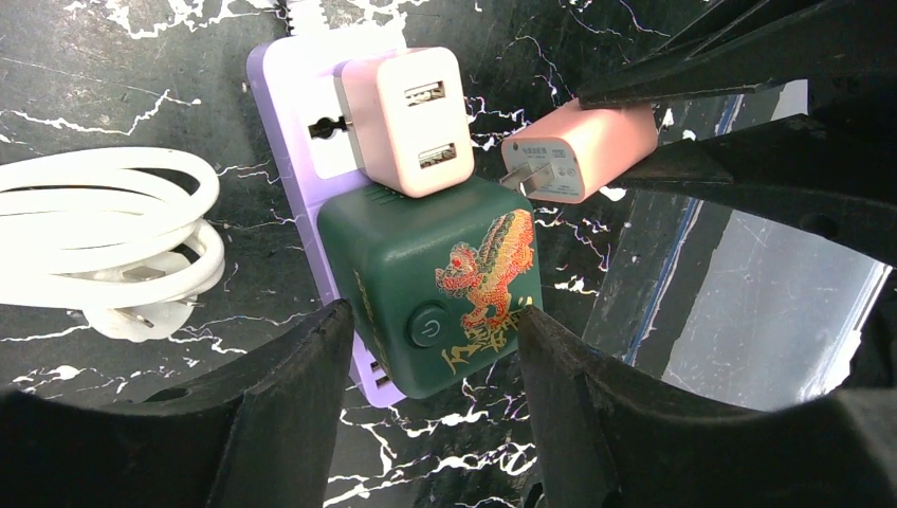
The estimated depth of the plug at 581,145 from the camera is 157 mm.
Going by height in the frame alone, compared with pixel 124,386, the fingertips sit higher.
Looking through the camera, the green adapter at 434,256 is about 126 mm away.
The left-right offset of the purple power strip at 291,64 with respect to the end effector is 46 mm to the left.
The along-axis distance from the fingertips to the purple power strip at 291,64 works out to 62 mm.
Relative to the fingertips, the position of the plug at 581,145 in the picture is higher.
